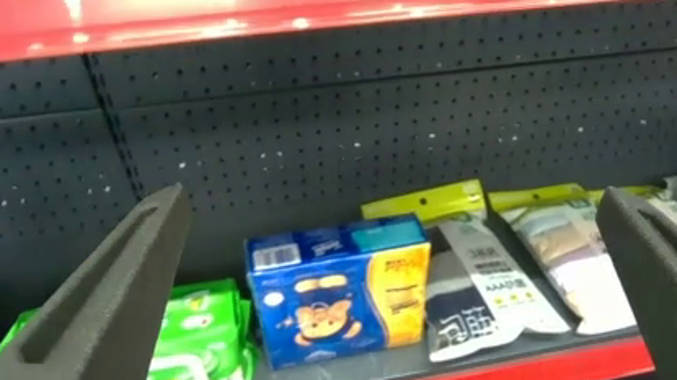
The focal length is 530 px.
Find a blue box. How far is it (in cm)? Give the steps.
Location: (335, 294)
Opposite edges: (255, 305), (424, 276)
Apparent size = √((424 - 255)² + (305 - 276)²) = 171 px
Actual size ≈ 15.5 cm
Distance from the camera = focal length × actual size / apparent size = 530 × 15.5 / 171 = 48.0 cm
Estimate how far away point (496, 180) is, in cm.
72.1
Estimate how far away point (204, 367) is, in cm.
48.3
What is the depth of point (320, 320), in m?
0.501
